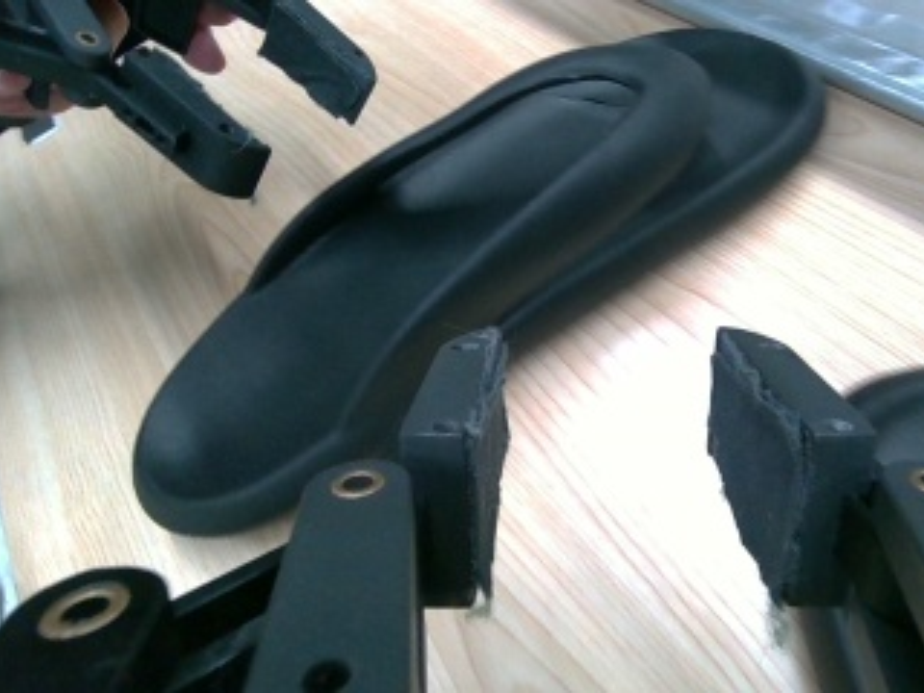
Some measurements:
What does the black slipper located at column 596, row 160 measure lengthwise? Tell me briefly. Measured end to end, the black slipper located at column 596, row 160 is approximately 279 millimetres.
